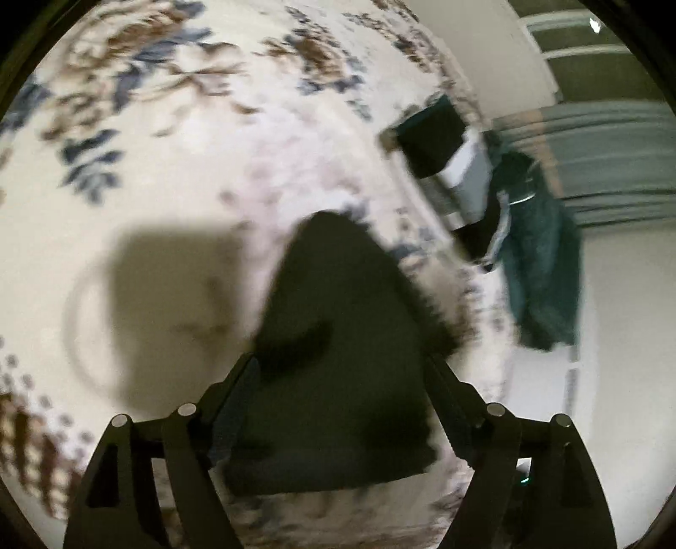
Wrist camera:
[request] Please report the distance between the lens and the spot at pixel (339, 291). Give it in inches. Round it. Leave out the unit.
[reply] 10
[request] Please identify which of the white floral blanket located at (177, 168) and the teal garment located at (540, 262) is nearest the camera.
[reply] white floral blanket
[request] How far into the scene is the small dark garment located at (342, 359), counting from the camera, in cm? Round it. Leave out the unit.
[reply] 24
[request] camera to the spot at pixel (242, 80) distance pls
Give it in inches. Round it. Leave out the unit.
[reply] 7
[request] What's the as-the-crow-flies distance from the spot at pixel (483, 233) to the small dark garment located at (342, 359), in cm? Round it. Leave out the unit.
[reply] 30
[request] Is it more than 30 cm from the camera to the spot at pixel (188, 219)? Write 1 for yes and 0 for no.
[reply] 0
